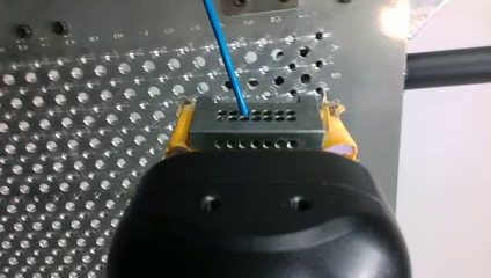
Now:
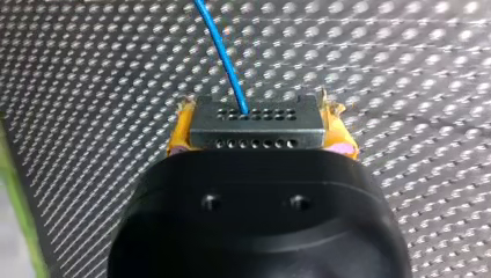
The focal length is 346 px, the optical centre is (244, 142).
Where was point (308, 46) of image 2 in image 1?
[24, 141]
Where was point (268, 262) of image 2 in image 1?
on the gripper
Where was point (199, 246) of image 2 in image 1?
on the gripper
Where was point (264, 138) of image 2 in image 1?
moved
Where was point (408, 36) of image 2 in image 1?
[108, 122]
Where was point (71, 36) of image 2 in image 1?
out of view
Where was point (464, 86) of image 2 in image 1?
hidden
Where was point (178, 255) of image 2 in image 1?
on the gripper
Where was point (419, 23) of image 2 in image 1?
[113, 110]
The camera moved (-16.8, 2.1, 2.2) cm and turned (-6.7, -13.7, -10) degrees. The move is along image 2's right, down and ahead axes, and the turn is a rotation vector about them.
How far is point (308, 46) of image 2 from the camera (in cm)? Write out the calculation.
Same point in image 1: (24, 141)
Lens distortion: small
With the camera's turn undone = (24, 141) rotated by (6.7, 13.7, 10) degrees = (131, 75)
Parallax in x = 131 − 308 = -177 px
Pixels from centre = 131 − 244 = -113 px
Depth = (focal length × move right − pixels from centre × move ahead) ÷ parallax = (346 × (-16.8) − (-113) × 2.2) ÷ (-177) = (-5812.8 − (-248.6)) ÷ (-177) = -5564.2 ÷ (-177) = 31.4 cm
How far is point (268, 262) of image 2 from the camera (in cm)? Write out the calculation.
Same point in image 1: it moves with the camera, so can't triangulate
Depth ≈ 6.5 cm
